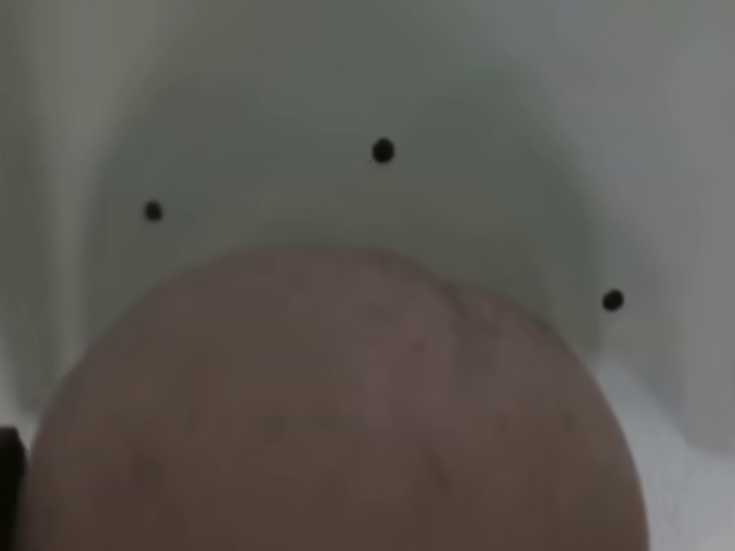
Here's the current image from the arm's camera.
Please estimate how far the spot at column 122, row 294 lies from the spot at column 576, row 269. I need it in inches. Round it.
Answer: 2 inches
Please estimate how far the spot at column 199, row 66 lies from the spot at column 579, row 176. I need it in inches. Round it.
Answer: 2 inches
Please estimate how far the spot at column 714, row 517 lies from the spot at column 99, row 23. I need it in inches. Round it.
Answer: 4 inches
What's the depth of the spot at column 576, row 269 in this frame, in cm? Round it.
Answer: 13 centimetres
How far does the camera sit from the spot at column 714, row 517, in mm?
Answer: 133 millimetres
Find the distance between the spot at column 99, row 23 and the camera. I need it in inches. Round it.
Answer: 5 inches
